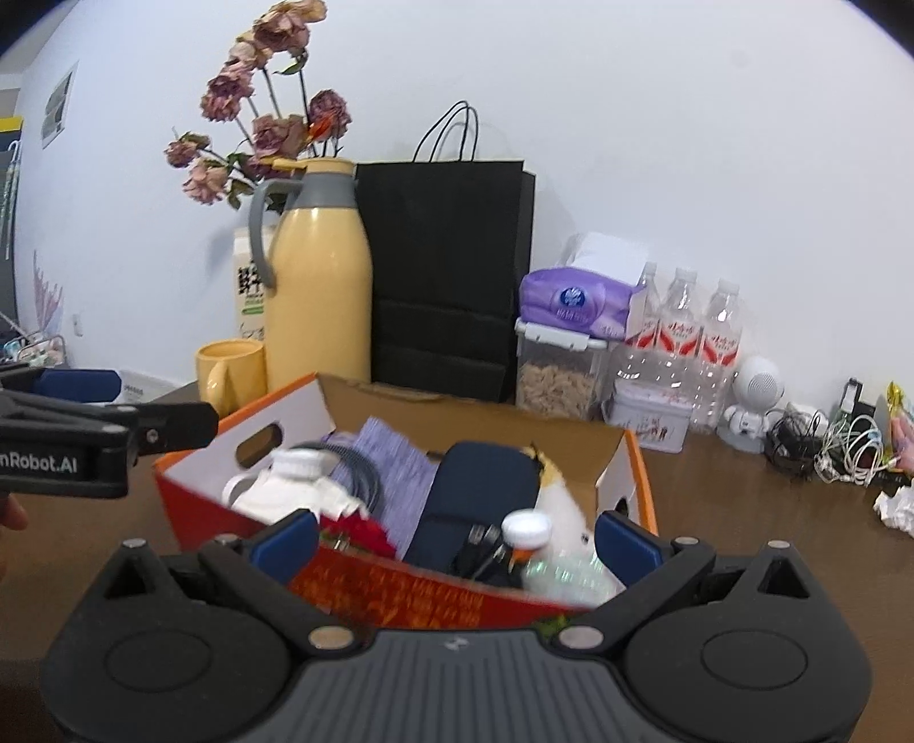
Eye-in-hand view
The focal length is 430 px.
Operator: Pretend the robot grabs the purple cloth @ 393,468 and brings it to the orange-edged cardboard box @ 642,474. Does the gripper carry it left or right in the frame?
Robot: Right
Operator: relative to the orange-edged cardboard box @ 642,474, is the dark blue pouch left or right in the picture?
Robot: Left
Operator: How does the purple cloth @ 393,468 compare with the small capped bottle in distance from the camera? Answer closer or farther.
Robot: Farther
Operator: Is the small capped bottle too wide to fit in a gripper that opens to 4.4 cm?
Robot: No
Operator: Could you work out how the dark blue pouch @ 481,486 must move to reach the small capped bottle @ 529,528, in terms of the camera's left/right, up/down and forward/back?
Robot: Right: 2.6 cm, down: 1.9 cm, back: 3.9 cm
